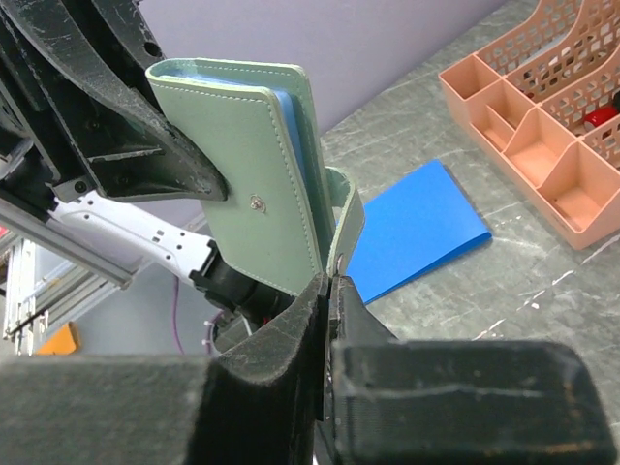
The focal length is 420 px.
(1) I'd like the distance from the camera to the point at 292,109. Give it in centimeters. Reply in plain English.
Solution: In camera coordinates, the point at 292,109 has a depth of 14.7 centimeters.
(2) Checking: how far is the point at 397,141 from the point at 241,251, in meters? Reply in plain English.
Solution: A string stretched from the point at 397,141 to the point at 241,251 would measure 0.575 meters.
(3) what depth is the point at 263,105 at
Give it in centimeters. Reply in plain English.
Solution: The point at 263,105 sits 13.9 centimeters from the camera.
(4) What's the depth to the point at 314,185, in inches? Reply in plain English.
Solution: In this image, the depth of the point at 314,185 is roughly 6.3 inches.
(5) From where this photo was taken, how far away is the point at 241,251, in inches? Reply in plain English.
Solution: The point at 241,251 has a depth from the camera of 8.5 inches.
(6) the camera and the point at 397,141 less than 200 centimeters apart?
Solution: Yes
